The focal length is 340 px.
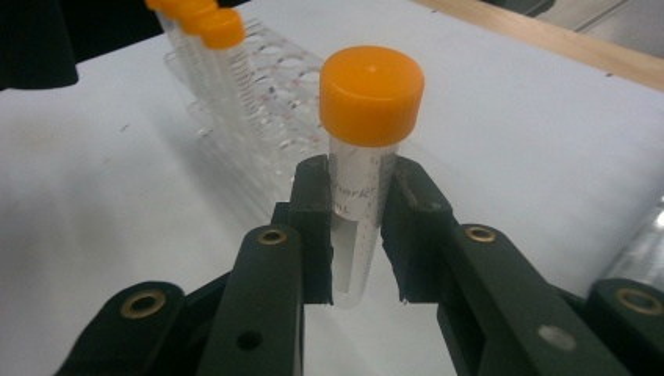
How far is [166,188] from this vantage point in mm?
252

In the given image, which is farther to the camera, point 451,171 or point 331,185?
point 451,171

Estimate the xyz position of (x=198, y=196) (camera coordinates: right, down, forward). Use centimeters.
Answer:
(-9.6, 0.5, 24.5)

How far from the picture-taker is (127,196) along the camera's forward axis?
0.249m

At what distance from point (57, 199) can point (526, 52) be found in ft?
1.425

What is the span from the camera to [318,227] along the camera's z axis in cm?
7.5

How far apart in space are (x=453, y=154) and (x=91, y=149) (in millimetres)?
296

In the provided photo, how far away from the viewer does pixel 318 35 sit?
1.266 feet

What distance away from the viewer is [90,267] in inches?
8.40

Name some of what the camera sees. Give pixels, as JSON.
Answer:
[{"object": "clear rack", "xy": [267, 86]}, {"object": "orange-capped clear tube", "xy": [368, 141]}]

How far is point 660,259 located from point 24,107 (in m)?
0.513

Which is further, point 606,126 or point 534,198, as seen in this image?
point 606,126

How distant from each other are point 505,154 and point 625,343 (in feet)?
0.737

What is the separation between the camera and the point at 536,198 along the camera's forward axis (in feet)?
0.741

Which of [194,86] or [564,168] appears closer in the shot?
[194,86]

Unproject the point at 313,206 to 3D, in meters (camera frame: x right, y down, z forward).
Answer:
(-0.004, 0.004, 0.075)

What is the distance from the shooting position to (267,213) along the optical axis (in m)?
0.231

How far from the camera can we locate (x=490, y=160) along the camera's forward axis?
0.249 meters
